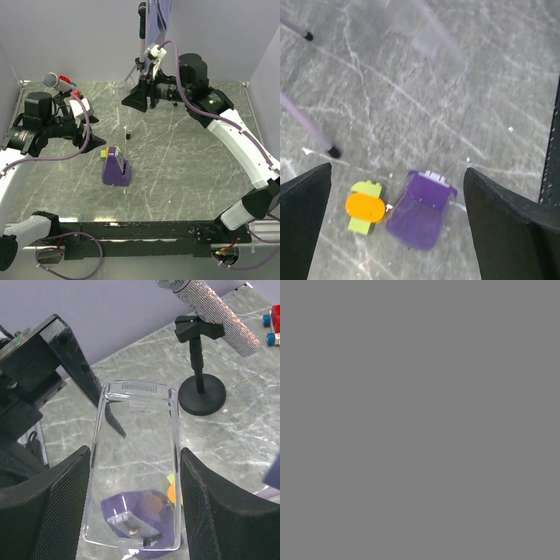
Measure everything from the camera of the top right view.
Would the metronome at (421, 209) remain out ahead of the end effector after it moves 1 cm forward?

yes

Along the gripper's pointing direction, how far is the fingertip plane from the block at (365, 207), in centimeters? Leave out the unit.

8.9

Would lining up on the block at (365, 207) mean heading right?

no

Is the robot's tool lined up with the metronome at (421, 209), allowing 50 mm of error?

no

